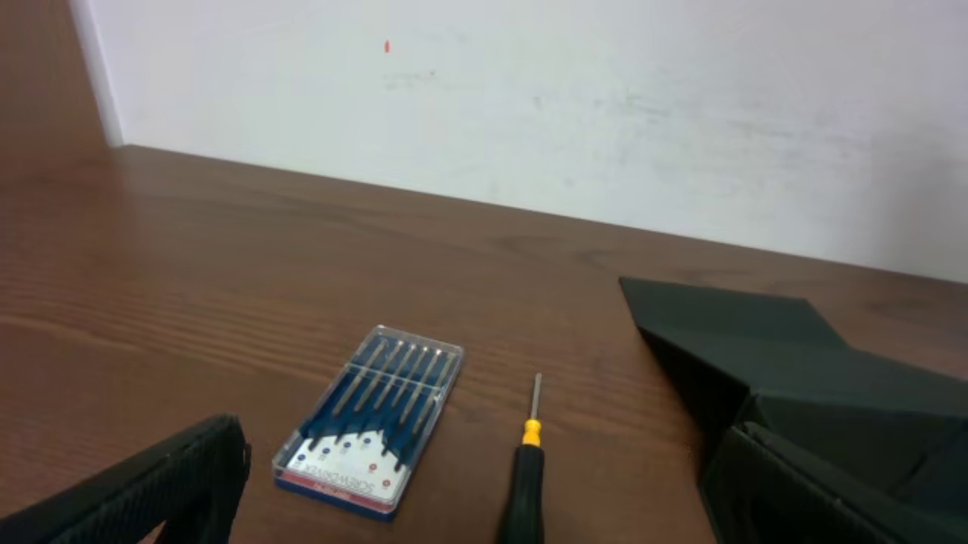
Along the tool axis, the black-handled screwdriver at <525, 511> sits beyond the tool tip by 4.0 inches.
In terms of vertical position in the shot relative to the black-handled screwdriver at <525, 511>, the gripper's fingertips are further up.
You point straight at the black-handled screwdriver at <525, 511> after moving 0.8 inches to the right and 5.9 inches down.
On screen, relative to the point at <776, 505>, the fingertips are higher.
